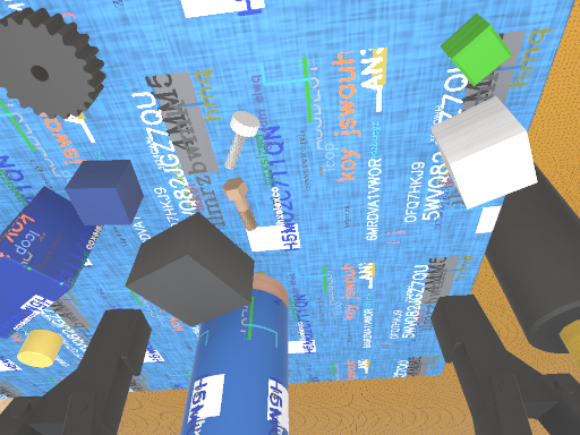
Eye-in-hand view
Of the gear @ 51,51 and the block @ 193,272, which sits deeper in the scene? -> The block
How distant is the cube @ 105,192 from the bolt @ 242,128? -> Roughly 8 centimetres
how far is it the gear @ 51,51 to the bottle @ 242,368 -> Roughly 19 centimetres
What depth would a depth sensor at the camera report for the bottle @ 242,368? -> Roughly 23 centimetres
Estimate the camera's range to the bolt @ 242,128. -> Roughly 19 centimetres
What is the true 3D distance from point 158,338 to the block @ 193,272? -> Roughly 16 centimetres
